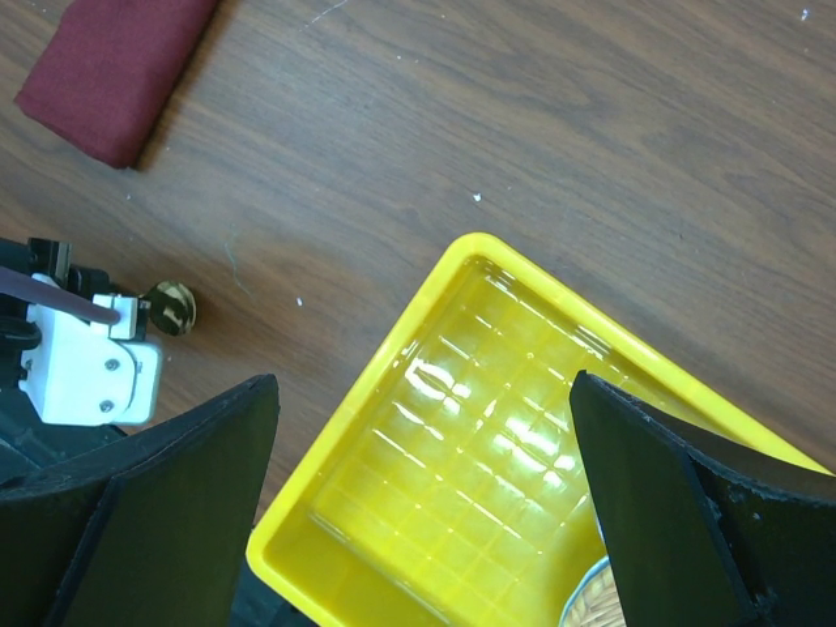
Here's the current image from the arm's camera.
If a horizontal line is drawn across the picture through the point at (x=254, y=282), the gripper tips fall below it.
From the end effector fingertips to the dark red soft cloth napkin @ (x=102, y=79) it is 13.4 in.
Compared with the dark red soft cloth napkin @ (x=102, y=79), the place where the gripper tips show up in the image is lower.
